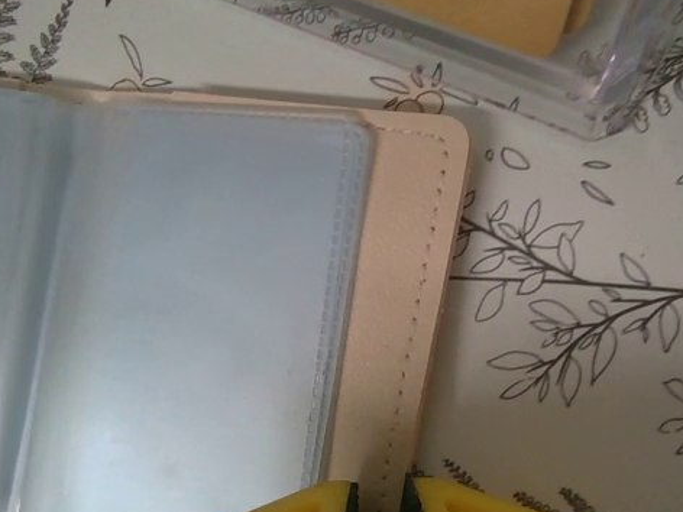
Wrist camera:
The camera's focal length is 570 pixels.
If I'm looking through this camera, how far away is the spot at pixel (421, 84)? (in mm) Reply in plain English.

Looking through the camera, the spot at pixel (421, 84) is about 99 mm away.

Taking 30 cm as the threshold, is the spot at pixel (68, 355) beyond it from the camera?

no

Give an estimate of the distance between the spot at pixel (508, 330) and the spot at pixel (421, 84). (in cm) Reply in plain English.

The spot at pixel (508, 330) and the spot at pixel (421, 84) are 4.5 cm apart.

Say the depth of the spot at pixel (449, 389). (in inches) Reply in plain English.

The distance from the camera to the spot at pixel (449, 389) is 3.6 in.

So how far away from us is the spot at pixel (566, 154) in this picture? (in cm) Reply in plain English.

Measured from the camera, the spot at pixel (566, 154) is 8.9 cm away.

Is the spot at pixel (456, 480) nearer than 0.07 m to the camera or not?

no

